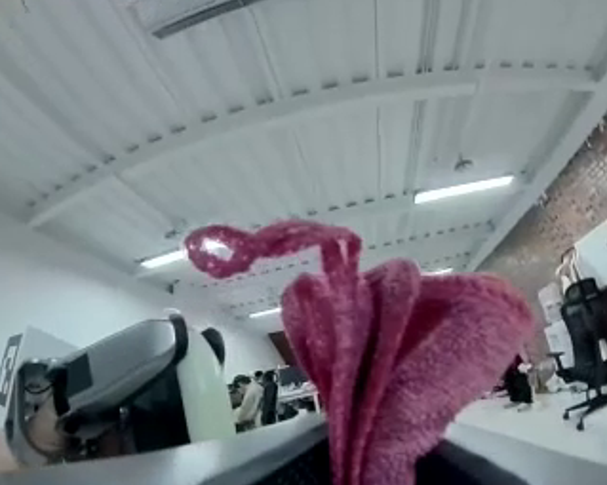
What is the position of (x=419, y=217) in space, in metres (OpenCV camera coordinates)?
(1.764, -0.407, 4.144)

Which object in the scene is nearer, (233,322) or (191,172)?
(191,172)

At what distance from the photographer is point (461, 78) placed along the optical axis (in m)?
1.910

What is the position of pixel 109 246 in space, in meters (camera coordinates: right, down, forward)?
(-2.609, 0.007, 3.641)

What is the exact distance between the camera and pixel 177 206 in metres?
3.222

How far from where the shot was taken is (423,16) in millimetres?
1588

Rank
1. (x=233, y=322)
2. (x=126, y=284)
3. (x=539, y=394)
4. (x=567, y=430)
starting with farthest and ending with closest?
(x=233, y=322), (x=126, y=284), (x=539, y=394), (x=567, y=430)

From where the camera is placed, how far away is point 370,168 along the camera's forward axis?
10.056 feet

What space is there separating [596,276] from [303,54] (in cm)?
302.9

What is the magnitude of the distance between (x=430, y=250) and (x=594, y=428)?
4.406 m

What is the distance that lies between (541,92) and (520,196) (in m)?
1.808

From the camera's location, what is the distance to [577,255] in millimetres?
1933

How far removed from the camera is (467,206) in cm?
395.6

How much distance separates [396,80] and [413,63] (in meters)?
0.190

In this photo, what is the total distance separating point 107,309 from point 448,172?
470.5 cm

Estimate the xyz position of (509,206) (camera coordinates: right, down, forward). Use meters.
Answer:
(3.205, -0.650, 3.786)

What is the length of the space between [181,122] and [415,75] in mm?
1899

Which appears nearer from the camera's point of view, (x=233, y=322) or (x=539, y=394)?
(x=539, y=394)

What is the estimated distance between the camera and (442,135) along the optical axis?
2630 mm

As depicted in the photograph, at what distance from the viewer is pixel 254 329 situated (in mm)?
6888

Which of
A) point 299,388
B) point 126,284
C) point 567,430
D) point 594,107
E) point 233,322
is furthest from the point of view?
point 233,322

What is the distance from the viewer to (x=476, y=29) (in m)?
1.614

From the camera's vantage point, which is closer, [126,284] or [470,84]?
[470,84]
